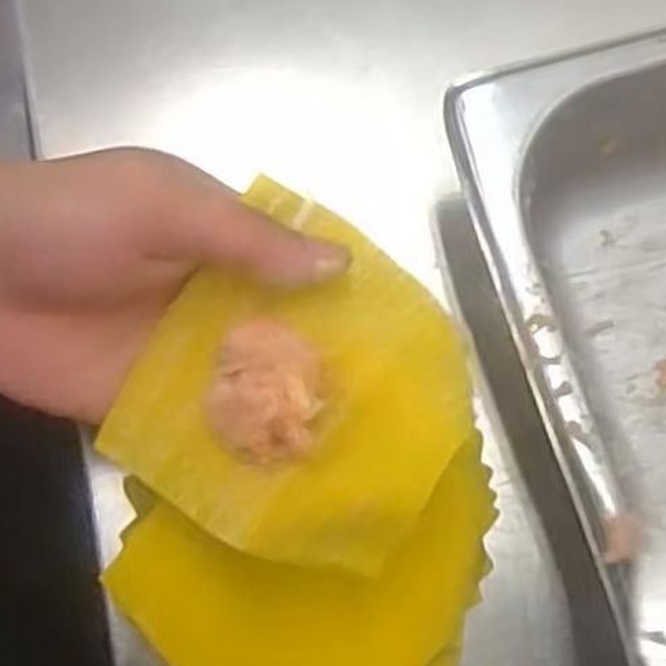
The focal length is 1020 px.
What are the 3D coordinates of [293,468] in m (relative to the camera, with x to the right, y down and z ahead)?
(-0.011, 0.037, 0.278)

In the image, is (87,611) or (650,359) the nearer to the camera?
(650,359)

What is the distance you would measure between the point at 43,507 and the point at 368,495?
281mm

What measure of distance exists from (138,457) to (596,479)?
0.456 ft

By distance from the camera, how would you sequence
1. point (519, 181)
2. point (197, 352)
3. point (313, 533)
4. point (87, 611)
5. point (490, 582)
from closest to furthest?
point (313, 533) < point (197, 352) < point (519, 181) < point (490, 582) < point (87, 611)

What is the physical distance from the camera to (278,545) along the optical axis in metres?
0.27

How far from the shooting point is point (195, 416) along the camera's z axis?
0.30 meters

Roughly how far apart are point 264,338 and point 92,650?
0.28 metres

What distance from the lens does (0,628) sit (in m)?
0.49

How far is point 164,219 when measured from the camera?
272 mm

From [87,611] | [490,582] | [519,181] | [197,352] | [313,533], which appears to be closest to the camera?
[313,533]

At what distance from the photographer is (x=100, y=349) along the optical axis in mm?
300

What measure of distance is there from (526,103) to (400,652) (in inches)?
7.23

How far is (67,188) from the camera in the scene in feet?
0.87

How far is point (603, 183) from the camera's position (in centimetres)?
39.2

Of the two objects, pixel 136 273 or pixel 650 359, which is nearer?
pixel 136 273

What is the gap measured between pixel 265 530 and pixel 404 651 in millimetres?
87

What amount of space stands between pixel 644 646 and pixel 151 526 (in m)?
0.16

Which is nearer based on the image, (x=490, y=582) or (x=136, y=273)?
(x=136, y=273)

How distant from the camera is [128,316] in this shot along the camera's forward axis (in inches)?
11.78

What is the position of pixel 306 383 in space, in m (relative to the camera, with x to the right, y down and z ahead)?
(-0.007, 0.014, 0.276)

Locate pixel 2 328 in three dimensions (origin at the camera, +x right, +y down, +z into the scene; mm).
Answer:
(-96, -1, 294)

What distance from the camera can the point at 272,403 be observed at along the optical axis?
26.6 centimetres
